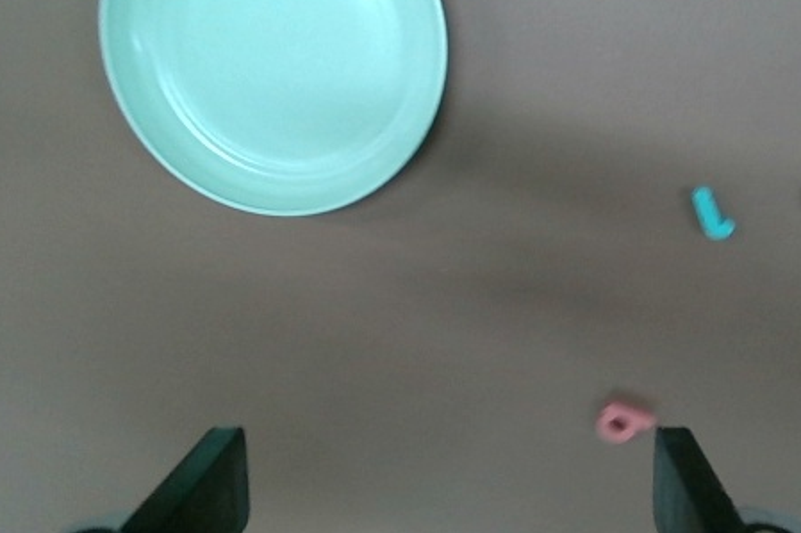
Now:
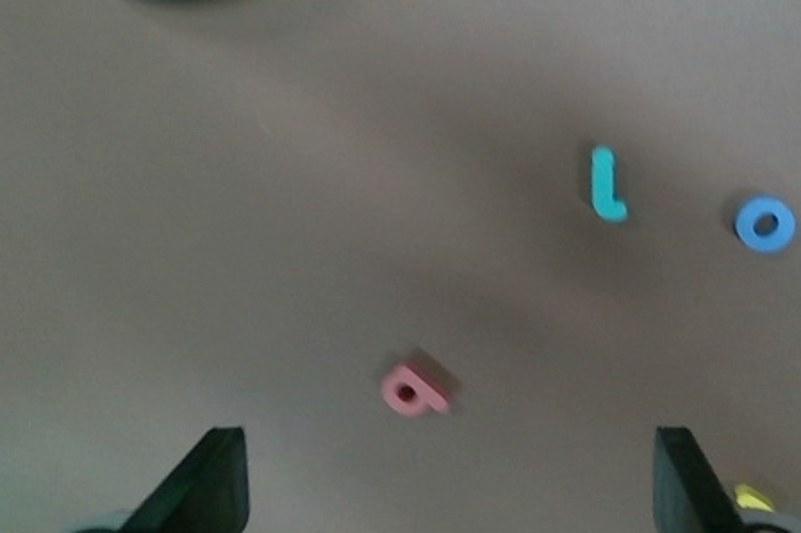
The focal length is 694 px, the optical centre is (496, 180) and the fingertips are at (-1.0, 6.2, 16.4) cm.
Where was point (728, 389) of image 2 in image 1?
out of view
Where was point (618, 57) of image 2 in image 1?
[685, 122]
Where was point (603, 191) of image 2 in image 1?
[711, 219]
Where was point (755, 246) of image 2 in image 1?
out of view
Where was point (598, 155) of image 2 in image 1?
[699, 195]
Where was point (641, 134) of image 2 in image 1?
[722, 168]
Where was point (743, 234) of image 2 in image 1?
out of view
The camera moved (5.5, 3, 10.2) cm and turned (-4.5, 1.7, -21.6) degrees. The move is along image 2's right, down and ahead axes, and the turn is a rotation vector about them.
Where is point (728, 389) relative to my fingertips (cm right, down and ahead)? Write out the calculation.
Same point in image 1: out of view, so can't triangulate
Depth by eye: about 33.4 cm
Right of the camera = (x - centre x) * depth / focal length = (728 - 496) * 33.4 / 694 = 11.2 cm
Down from the camera = (y - centre y) * depth / focal length = (389 - 180) * 33.4 / 694 = 10.1 cm
From the fingertips = (right, down, depth) - fingertips = (11.2, 10.1, 33.4) - (-1.0, 6.2, 16.4) = (12.2, 3.9, 17.0) cm
Between the fingers? no
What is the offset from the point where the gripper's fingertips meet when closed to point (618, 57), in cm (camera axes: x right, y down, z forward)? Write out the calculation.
Same point in image 1: (685, 122)
Lens distortion: small
Corrected for the turn = (685, 122) rotated by (4.5, -1.7, 21.6) degrees = (683, 139)
Shift in y = 139 - 57 = 82 px
Pixels from centre = 139 - 180 = -41 px
Depth = (focal length * move down - pixels from centre * move ahead) / shift = (694 * 3 - (-41) * 10.2) / 82 = (2082 - (-418.2)) / 82 = 2500.2 / 82 = 30.5 cm
Right of the camera = (x - centre x) * depth / focal length = (618 - 496) * 30.5 / 694 = 5.4 cm
Down from the camera = (y - centre y) * depth / focal length = (57 - 180) * 30.5 / 694 = -5.4 cm
From the fingertips = (right, down, depth) - fingertips = (5.4, -5.4, 30.5) - (-1.0, 6.2, 16.4) = (6.4, -11.6, 14.1) cm
Between the fingers? no
